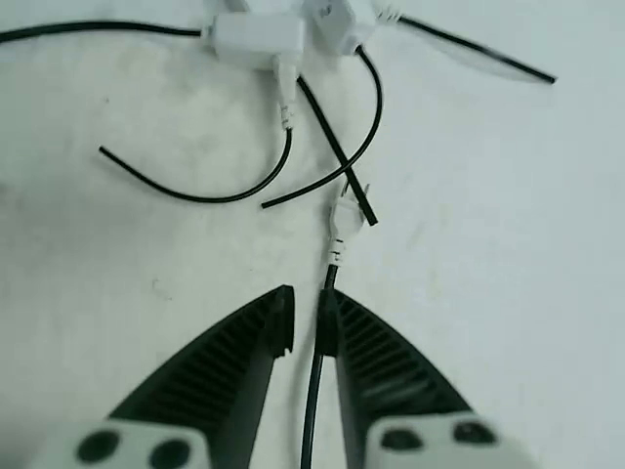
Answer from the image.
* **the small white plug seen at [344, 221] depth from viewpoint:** 24.7 centimeters
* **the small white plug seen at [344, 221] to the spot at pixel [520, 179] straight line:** 13.3 centimeters
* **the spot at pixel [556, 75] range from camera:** 32.0 centimeters
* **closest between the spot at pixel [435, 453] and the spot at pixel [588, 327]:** the spot at pixel [435, 453]
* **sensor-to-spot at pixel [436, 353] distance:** 25.5 centimeters
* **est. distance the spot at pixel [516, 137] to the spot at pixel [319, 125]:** 13.8 centimeters
